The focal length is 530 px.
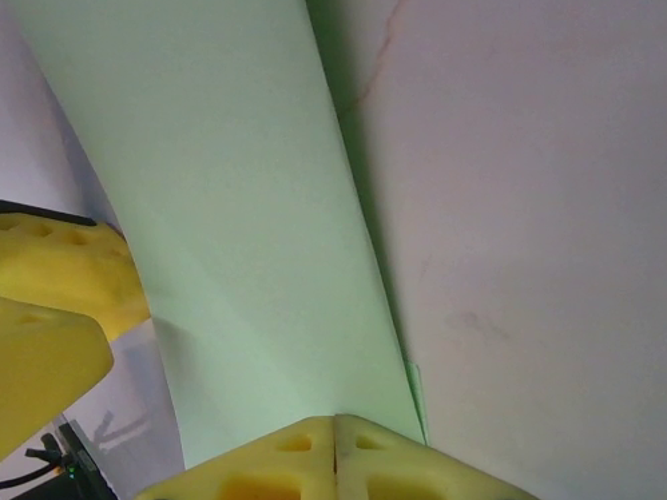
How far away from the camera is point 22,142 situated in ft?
0.84

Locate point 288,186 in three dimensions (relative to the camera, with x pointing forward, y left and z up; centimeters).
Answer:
(8.3, 0.7, 1.0)

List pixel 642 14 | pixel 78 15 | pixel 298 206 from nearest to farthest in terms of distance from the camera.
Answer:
1. pixel 642 14
2. pixel 298 206
3. pixel 78 15

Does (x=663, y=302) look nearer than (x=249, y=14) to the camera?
Yes

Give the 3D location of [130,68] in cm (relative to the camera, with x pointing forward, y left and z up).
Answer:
(11.0, 4.3, 3.8)

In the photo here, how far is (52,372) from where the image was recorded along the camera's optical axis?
11.5 centimetres

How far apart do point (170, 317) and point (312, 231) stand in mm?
82

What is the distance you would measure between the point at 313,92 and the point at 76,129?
4.28 inches

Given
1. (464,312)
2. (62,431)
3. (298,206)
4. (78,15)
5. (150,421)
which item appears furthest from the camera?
(62,431)

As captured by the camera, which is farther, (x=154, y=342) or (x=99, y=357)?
(x=154, y=342)

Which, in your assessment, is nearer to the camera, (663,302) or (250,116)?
(663,302)

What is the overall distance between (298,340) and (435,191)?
0.05m

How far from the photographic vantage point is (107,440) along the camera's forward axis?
35.1 centimetres

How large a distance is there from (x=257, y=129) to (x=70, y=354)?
2.83 inches

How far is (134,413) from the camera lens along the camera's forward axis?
257mm

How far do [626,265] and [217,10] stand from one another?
0.220ft

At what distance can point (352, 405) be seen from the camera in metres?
0.09

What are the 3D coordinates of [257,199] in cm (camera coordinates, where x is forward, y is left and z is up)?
(9.1, 1.3, 0.9)

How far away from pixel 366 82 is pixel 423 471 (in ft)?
0.17

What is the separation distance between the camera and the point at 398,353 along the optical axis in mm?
75

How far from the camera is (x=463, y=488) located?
67mm

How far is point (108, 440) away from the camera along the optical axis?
13.61 inches

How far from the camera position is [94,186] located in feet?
0.58
